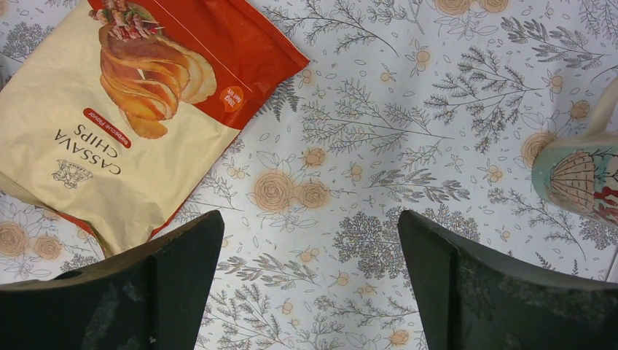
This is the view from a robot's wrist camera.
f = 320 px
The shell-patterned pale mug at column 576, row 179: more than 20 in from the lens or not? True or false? false
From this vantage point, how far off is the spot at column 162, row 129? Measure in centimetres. 29.5 cm
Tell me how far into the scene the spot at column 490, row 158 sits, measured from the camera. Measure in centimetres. 32.4 cm
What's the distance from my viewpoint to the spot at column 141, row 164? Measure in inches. 12.1 in
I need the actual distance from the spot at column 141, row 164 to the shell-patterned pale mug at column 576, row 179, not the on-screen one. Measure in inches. 15.5 in
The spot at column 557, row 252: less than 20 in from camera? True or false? true
